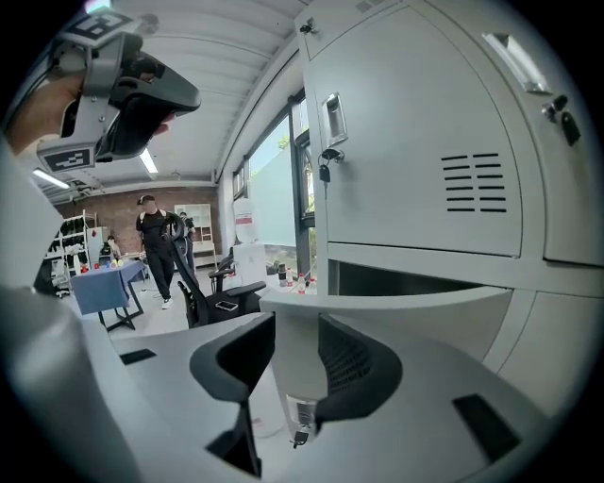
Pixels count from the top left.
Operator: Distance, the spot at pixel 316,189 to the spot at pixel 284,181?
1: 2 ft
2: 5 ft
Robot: 2
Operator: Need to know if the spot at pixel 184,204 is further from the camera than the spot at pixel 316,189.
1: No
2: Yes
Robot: 2
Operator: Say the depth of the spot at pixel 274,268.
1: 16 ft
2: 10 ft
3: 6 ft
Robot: 3
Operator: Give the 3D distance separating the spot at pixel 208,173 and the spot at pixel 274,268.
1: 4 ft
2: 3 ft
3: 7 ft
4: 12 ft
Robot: 4
